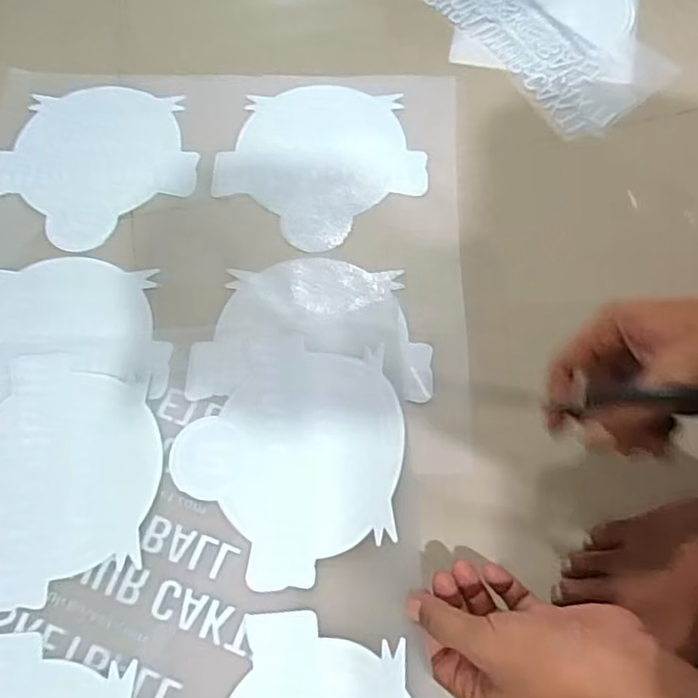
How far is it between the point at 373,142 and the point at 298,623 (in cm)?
44.3

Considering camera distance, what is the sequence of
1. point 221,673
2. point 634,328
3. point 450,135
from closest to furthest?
point 634,328 → point 221,673 → point 450,135

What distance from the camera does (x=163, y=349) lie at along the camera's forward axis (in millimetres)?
549

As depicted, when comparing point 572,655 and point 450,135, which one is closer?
point 572,655

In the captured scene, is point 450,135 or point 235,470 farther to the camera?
point 450,135

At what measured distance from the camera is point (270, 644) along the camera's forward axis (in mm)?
458

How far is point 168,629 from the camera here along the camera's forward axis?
46.5 cm

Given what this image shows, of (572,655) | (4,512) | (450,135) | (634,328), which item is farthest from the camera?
(450,135)

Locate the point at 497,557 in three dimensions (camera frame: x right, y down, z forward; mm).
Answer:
(112, 158, 479)

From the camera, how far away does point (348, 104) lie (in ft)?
2.113

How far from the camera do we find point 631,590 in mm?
440

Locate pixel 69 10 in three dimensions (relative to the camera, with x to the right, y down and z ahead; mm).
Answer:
(-490, -594, 1119)

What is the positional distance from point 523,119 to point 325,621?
0.500 metres

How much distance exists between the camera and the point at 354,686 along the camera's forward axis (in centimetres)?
43.4

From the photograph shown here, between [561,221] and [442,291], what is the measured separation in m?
0.153

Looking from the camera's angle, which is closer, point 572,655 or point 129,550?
point 572,655

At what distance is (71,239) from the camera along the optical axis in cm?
59.4

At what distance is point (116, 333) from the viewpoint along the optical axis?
556mm

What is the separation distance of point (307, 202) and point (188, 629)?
1.250ft

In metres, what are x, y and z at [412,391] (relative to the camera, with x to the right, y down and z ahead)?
(0.054, 0.036, 0.532)

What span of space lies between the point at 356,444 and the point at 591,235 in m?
0.312

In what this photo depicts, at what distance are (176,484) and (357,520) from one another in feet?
0.486

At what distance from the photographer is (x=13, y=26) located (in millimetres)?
1123
